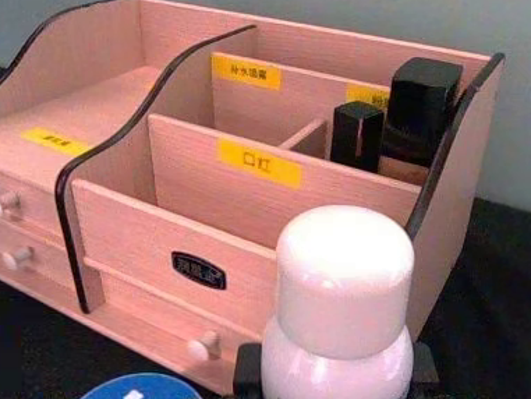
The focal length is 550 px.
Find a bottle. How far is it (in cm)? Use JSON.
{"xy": [336, 345], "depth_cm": 12.5}
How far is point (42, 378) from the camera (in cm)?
27.9
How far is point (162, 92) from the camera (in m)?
0.310
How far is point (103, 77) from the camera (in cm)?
40.8
